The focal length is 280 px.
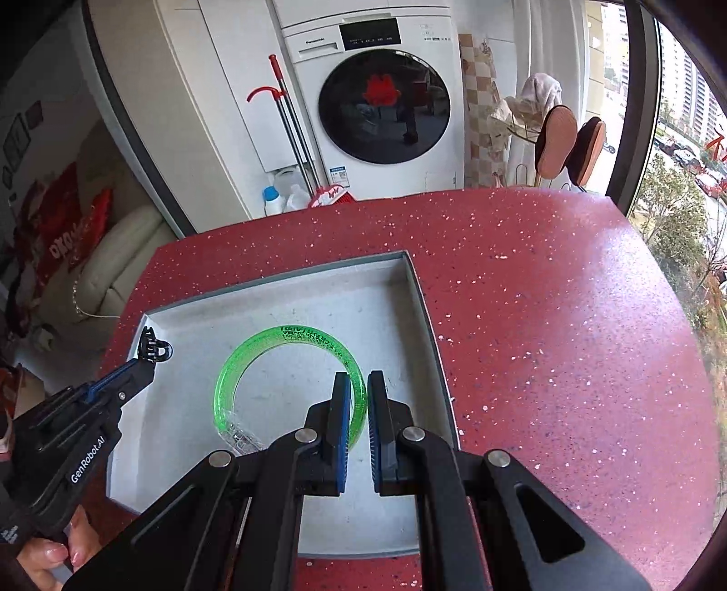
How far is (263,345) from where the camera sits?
0.455 ft

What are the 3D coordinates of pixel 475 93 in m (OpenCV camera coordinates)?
(0.479, -0.866, 0.787)

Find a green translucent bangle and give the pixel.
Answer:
[251, 355]

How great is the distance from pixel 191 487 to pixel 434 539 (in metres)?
0.056

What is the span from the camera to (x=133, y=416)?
0.203 meters

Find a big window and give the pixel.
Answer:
(682, 114)

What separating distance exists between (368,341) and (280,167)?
3.735 feet

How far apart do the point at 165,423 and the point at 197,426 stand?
0.151 ft

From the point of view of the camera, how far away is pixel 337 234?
311 mm

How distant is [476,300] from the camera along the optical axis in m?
0.224

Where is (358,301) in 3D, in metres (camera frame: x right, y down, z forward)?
(0.002, -0.008, 0.243)

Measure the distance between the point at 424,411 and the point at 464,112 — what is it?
114.9cm

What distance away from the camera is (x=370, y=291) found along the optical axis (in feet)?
0.808

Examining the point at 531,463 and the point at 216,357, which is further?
the point at 216,357

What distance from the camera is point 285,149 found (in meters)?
1.012

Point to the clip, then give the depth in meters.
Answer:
[152, 348], 0.161 meters

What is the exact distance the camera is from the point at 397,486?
61mm

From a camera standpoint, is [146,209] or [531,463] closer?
[531,463]

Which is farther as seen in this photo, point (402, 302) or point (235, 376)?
point (402, 302)

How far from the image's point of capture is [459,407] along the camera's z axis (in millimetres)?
177

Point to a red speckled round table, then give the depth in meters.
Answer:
[568, 318], 0.193 meters
